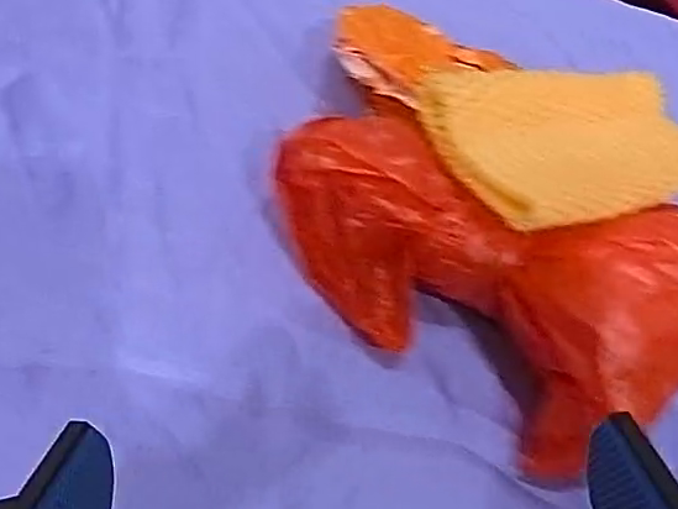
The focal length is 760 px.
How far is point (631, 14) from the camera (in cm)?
44.7
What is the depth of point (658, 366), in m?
0.22
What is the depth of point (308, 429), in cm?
23.2
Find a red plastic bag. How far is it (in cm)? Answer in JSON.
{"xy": [613, 305], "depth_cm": 22.3}
